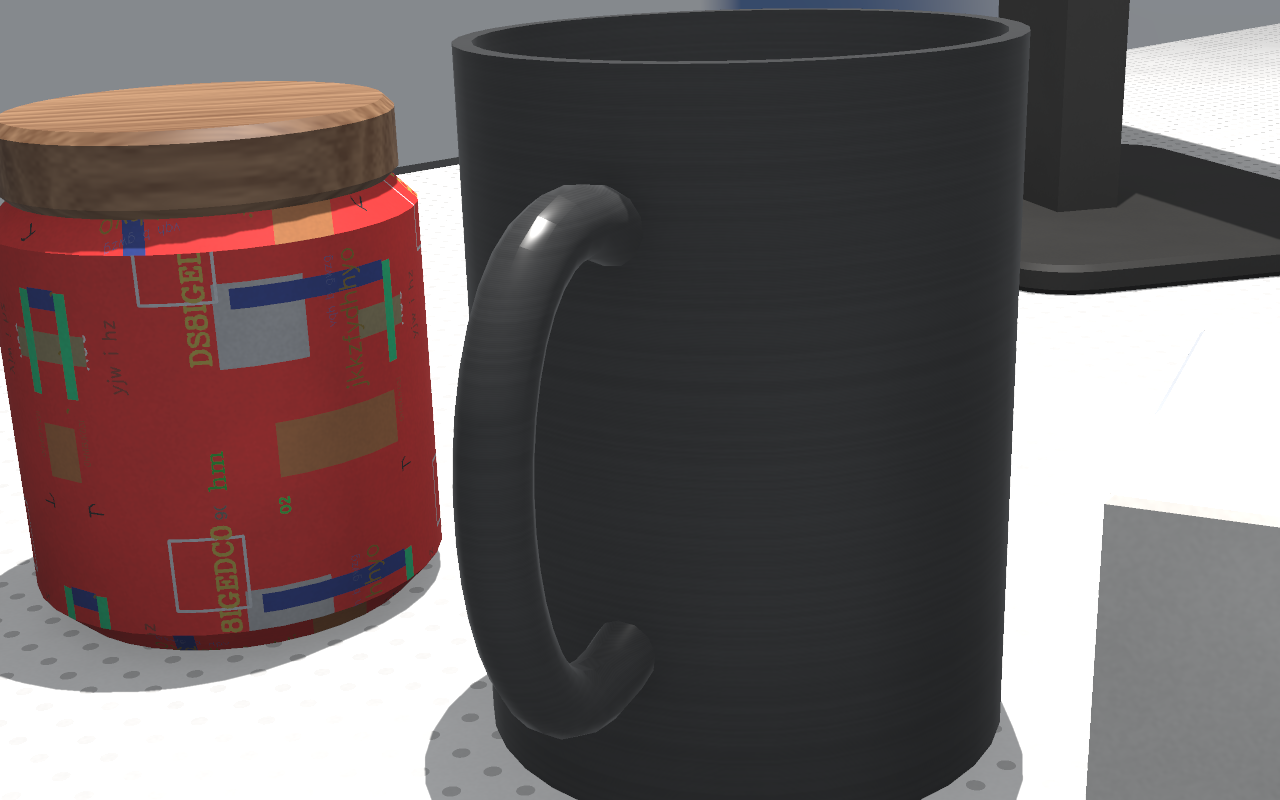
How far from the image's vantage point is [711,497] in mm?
223

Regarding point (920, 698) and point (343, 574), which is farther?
point (343, 574)

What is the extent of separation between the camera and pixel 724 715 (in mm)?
233

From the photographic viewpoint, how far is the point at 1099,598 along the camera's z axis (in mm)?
165

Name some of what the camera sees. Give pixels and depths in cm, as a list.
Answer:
- mug [740,395]: 21.8 cm

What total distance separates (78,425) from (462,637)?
0.260 ft

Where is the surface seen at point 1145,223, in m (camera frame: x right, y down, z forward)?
(0.184, -0.064, 0.587)

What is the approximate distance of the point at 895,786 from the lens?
0.24 meters

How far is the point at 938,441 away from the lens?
0.23 meters

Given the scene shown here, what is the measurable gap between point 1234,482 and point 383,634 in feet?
0.60

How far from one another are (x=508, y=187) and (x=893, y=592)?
0.261ft

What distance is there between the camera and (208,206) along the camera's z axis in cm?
27.4

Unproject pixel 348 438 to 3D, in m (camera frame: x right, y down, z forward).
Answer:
(-0.053, 0.007, 0.295)

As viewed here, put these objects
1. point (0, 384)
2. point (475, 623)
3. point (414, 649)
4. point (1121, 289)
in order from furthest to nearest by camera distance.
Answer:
point (1121, 289) → point (0, 384) → point (414, 649) → point (475, 623)

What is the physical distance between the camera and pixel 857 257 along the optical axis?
21.4 centimetres

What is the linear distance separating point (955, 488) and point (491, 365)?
78 mm

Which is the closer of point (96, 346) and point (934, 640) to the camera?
point (934, 640)

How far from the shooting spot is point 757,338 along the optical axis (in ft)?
0.71
